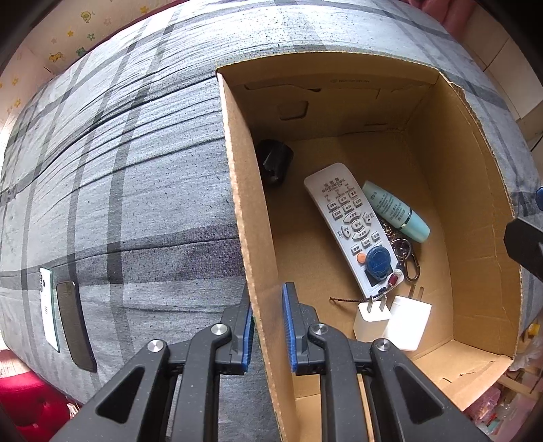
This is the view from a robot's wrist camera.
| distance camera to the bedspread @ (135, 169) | 9.2 in |
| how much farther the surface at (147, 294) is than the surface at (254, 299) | 4.7 in |
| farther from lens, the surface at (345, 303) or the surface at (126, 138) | the surface at (126, 138) |
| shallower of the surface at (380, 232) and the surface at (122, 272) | the surface at (380, 232) |
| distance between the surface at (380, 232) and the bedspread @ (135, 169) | 12.0 in |
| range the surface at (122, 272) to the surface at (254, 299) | 8.5 in |
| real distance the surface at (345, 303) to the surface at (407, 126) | 9.0 in |
